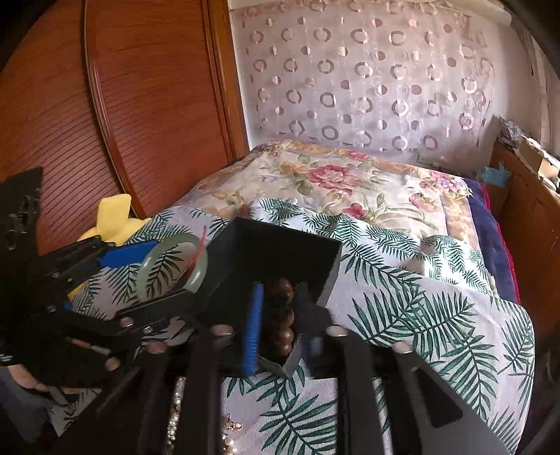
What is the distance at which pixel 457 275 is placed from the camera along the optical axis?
474mm

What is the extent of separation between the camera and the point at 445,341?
0.15 metres

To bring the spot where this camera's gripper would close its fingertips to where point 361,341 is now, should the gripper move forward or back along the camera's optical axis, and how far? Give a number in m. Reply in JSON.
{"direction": "back", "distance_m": 0.057}

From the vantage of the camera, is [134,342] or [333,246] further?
[333,246]

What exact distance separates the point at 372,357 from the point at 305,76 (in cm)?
205.0

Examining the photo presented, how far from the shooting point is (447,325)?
16.2 cm

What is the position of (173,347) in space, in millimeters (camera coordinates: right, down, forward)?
(-40, 42, 66)

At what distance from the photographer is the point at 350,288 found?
222 millimetres

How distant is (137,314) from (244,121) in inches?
91.70

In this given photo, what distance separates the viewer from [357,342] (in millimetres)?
72

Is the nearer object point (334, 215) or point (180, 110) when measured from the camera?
point (334, 215)

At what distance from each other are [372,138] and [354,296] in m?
1.84

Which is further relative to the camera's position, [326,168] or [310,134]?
[310,134]

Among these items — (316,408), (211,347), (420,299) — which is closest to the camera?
(211,347)

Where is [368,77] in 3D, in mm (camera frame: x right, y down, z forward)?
(725, -1287, 1283)

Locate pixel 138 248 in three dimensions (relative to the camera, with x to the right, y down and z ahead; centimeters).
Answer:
(-12.2, 1.1, 15.8)

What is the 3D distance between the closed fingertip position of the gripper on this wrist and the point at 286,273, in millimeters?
112

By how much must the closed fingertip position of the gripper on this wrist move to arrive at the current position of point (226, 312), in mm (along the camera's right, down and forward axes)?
(-56, 44, 84)

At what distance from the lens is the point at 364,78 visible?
1307 mm

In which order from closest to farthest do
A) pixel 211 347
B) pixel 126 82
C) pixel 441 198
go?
pixel 211 347 < pixel 126 82 < pixel 441 198

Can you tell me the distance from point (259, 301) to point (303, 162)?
1138mm

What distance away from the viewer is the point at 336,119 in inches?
65.72

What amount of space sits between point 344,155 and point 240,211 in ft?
2.45

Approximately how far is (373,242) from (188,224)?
0.53 meters

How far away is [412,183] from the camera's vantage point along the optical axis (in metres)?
0.90

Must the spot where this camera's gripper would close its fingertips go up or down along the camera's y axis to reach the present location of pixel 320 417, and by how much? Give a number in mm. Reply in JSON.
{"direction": "down", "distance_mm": 112}

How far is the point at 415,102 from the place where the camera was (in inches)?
48.42
